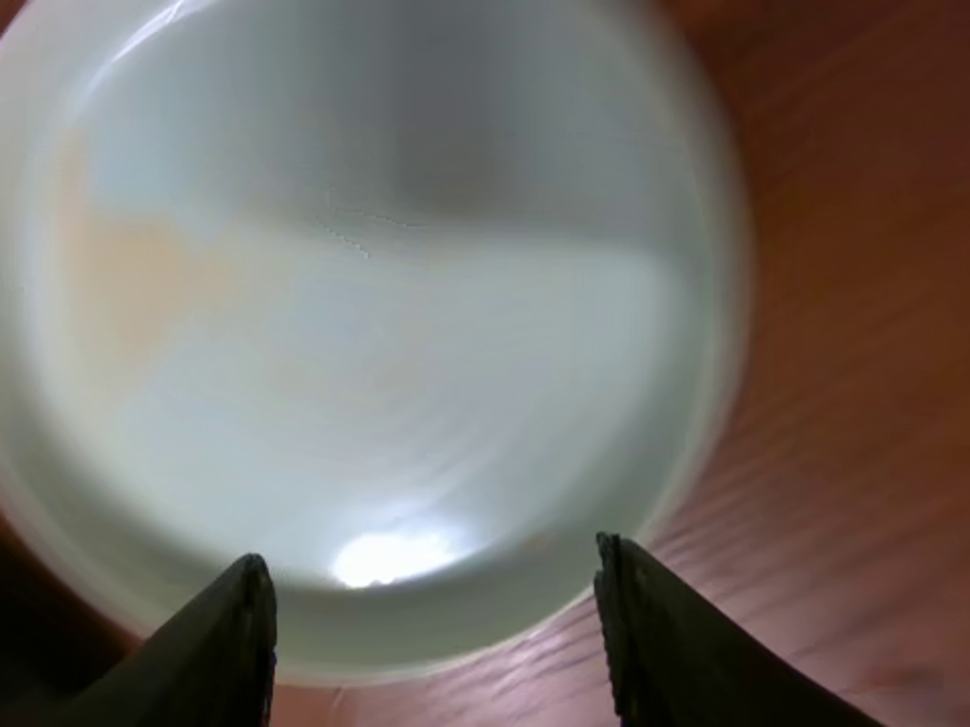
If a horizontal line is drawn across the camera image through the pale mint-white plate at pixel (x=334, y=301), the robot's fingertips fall below it.
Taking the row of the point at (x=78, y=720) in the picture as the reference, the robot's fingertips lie above it.
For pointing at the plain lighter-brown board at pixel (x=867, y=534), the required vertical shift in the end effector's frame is down.
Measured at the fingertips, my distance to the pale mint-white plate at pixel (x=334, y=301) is 98 millimeters.
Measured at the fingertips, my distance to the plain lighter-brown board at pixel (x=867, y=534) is 139 millimeters.
